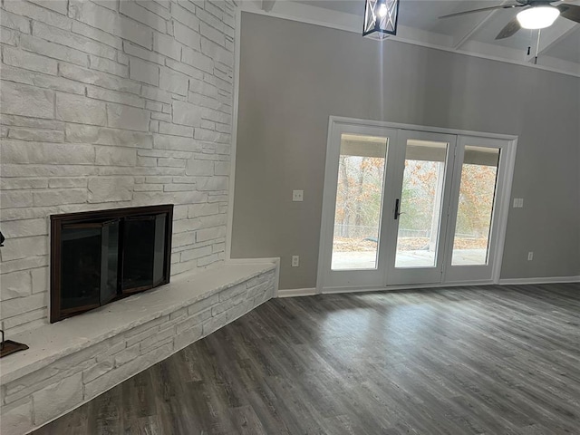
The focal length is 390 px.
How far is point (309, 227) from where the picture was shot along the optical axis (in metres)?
4.29

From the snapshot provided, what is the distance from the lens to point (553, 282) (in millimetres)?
5570

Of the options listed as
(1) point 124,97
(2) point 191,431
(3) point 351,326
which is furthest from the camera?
(3) point 351,326

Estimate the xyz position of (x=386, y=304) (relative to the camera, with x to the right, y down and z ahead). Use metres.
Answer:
(1.05, 0.94, 4.27)

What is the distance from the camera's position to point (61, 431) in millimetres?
1976

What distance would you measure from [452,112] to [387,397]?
353 centimetres

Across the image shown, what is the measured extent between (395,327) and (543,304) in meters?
2.22

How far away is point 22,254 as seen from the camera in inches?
84.9

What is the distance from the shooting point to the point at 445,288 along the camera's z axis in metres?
5.00

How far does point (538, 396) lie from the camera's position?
8.50 feet

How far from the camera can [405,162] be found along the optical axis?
4.61 metres

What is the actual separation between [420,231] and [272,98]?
2.40 metres

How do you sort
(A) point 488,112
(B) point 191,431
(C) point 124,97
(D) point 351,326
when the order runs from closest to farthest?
(B) point 191,431 < (C) point 124,97 < (D) point 351,326 < (A) point 488,112

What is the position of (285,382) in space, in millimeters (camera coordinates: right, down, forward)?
(-27, 1087, 2576)

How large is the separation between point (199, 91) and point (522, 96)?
13.5ft

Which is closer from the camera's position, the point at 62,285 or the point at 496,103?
the point at 62,285

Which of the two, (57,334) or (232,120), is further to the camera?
(232,120)

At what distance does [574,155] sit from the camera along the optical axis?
5.36 m

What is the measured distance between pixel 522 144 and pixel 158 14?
15.1 ft

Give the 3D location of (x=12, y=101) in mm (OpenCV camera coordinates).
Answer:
(-1431, -600, 2020)

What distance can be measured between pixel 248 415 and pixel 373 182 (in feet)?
9.88

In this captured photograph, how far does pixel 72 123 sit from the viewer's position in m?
2.33
